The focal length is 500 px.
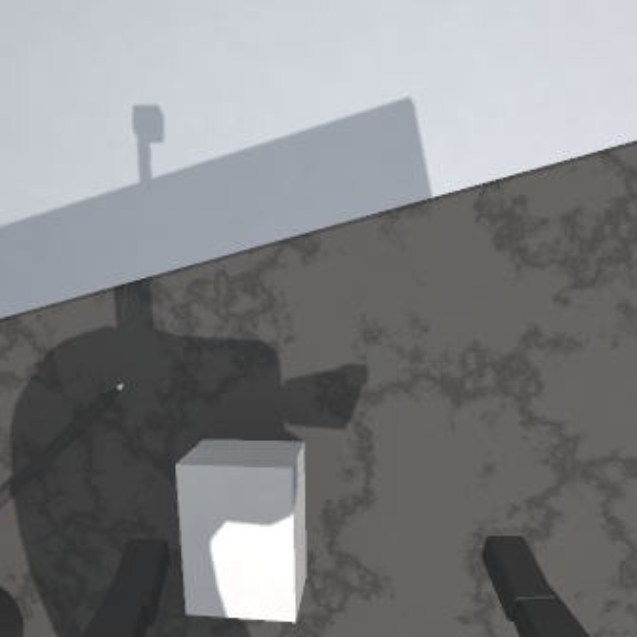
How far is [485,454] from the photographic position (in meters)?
0.22

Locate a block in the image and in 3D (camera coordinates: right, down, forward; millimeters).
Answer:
[243, 529], at (-31, 87, 192)

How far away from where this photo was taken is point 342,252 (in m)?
0.22

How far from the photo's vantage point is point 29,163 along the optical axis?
1.08 meters

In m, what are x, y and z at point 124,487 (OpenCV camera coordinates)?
(-0.097, 0.085, 0.236)

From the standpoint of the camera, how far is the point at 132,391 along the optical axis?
0.23m

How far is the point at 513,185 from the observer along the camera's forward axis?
0.697 feet

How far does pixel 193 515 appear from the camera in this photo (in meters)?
0.19

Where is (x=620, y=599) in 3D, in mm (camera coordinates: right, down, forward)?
(139, 129, 215)

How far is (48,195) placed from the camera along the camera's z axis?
108.0 centimetres

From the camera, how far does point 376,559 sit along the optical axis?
22.5 cm
